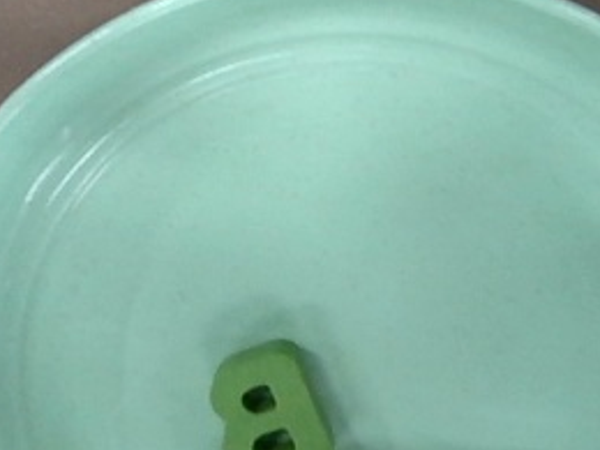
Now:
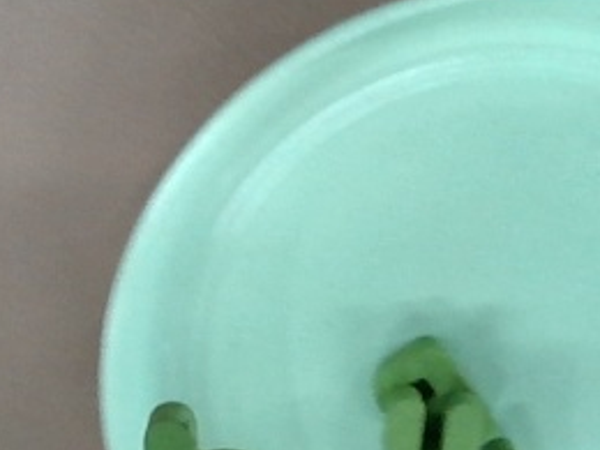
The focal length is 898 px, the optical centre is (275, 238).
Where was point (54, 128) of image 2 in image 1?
out of view
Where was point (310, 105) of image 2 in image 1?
[225, 48]
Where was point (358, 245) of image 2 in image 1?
[238, 221]
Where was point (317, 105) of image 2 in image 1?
[233, 50]
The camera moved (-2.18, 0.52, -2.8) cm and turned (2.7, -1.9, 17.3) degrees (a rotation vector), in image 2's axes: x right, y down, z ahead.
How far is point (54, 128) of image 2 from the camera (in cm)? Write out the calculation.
In image 1: out of view, so can't triangulate
Depth by eye ≈ 22.6 cm
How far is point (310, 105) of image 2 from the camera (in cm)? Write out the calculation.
In image 1: (225, 48)
Lens distortion: small
With the camera's turn undone = (225, 48) rotated by (-2.7, 1.9, -17.3) degrees = (207, 110)
Shift in x = 207 - 310 = -103 px
Pixels from centre = 207 - 275 = -68 px
Depth = (focal length * move right - pixels from centre * move ahead) / shift = (898 * (-2.18) - (-68) * (-2.8)) / (-103) = (-1957.64 - 190.4) / (-103) = -2148.04 / (-103) = 20.9 cm
